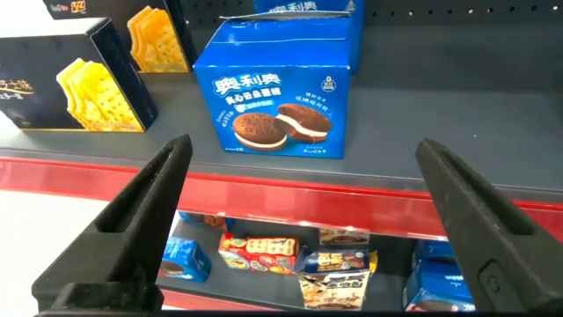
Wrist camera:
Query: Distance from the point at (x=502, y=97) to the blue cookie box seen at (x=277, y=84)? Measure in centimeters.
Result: distance from the blue cookie box seen at (x=277, y=84) to the point at (x=502, y=97) is roughly 22.8 centimetres
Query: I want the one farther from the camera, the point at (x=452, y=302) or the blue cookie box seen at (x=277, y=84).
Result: Comparing the blue cookie box seen at (x=277, y=84) and the point at (x=452, y=302), the more distant object is the point at (x=452, y=302).
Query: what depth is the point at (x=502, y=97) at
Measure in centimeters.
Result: The distance between the camera and the point at (x=502, y=97) comes out to 27.0 centimetres.
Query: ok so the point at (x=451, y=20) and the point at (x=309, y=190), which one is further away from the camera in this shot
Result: Comparing the point at (x=309, y=190) and the point at (x=451, y=20), the more distant object is the point at (x=451, y=20).
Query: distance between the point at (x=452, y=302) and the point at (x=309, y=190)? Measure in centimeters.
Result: Straight-line distance, the point at (x=452, y=302) to the point at (x=309, y=190): 33.3 centimetres.
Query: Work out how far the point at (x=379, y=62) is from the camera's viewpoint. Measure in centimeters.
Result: Measured from the camera, the point at (x=379, y=62) is 32.7 centimetres away.
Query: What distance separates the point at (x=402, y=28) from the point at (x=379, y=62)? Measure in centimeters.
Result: The distance of the point at (x=402, y=28) from the point at (x=379, y=62) is about 9.0 centimetres.
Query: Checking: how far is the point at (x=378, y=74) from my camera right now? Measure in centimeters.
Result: The point at (x=378, y=74) is at a depth of 31.1 centimetres.
